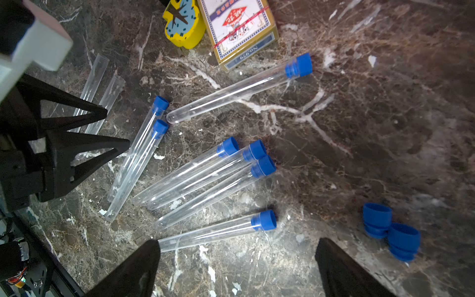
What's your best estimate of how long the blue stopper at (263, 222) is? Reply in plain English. It's 2.1cm long.
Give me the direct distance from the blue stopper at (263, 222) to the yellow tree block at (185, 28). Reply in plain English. Estimated: 20.6cm.
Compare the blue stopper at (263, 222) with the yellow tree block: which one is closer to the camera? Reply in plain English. Closer: the blue stopper
